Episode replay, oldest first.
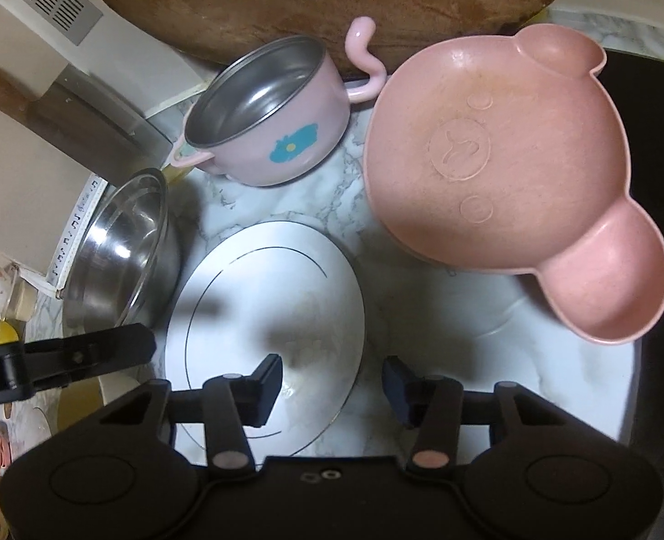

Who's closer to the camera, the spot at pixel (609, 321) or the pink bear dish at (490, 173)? spot at pixel (609, 321)
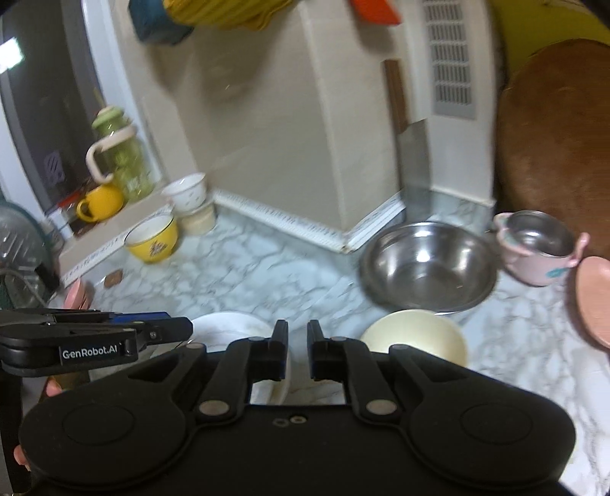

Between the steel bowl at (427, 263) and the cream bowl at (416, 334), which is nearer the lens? cream bowl
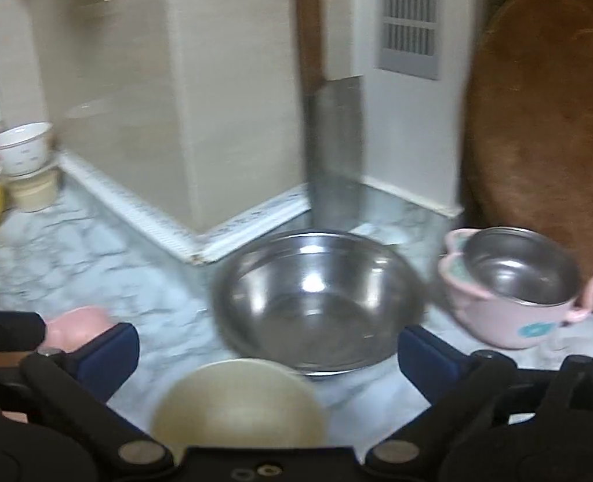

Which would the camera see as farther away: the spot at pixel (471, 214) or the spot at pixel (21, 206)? spot at pixel (21, 206)
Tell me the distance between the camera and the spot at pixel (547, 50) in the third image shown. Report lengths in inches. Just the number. 12.6
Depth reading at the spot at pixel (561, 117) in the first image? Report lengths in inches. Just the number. 6.9
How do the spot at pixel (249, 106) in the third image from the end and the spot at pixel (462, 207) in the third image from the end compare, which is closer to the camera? spot at pixel (462, 207) in the third image from the end
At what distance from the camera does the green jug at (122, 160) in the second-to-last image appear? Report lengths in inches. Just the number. 22.8
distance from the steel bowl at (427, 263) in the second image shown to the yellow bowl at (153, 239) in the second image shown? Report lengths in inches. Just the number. 21.1
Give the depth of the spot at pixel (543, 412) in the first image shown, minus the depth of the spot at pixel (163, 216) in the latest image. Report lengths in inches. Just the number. -15.5
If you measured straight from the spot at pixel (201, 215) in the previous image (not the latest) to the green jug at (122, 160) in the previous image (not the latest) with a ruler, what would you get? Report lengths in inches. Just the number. 10.2
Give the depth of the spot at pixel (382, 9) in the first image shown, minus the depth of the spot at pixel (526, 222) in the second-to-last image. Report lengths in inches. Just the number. -6.2
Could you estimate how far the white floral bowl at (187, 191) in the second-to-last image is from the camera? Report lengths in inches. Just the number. 23.1
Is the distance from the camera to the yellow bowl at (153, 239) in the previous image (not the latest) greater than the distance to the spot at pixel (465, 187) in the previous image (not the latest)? yes
